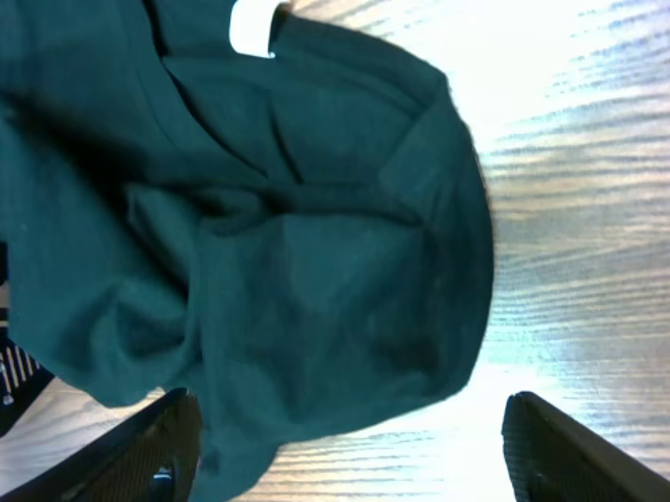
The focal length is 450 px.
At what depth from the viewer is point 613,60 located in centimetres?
19.3

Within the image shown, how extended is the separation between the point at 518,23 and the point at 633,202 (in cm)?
9.9

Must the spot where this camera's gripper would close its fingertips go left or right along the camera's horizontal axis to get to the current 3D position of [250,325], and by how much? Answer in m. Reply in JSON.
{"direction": "left", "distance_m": 0.043}

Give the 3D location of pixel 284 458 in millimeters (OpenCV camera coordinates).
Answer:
(-35, 144, 315)

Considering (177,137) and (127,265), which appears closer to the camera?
(127,265)

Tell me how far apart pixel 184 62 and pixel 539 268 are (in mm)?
223

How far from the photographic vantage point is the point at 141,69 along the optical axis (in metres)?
0.270

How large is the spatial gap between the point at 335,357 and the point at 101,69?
22.5 cm

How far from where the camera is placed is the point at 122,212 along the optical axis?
24.0 centimetres

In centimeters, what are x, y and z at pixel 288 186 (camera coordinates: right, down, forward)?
(-2.6, -3.7, 25.6)

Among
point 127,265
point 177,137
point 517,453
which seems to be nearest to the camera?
point 517,453

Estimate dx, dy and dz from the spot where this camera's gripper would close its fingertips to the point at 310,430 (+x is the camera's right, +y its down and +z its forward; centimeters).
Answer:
(-1.6, 6.1, 14.7)

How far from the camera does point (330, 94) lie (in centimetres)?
23.3

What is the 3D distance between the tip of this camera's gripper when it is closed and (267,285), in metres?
0.130

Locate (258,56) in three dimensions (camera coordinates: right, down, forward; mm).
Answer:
(-40, -102, 237)

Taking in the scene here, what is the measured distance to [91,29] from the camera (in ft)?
0.909

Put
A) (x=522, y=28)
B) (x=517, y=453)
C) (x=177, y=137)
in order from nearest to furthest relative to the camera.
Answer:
(x=517, y=453), (x=522, y=28), (x=177, y=137)

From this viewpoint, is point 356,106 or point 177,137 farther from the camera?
point 177,137

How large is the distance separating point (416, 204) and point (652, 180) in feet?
0.351

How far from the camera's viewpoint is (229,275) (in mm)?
211

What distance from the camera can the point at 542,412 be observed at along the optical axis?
0.078m

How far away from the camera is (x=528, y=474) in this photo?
0.082 m

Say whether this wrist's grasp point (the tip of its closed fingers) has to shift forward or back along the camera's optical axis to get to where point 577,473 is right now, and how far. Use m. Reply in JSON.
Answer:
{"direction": "back", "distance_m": 0.031}

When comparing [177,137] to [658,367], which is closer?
[658,367]

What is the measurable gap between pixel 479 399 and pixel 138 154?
24.9 centimetres

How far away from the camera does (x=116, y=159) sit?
28.5 centimetres

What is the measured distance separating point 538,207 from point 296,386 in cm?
15.0
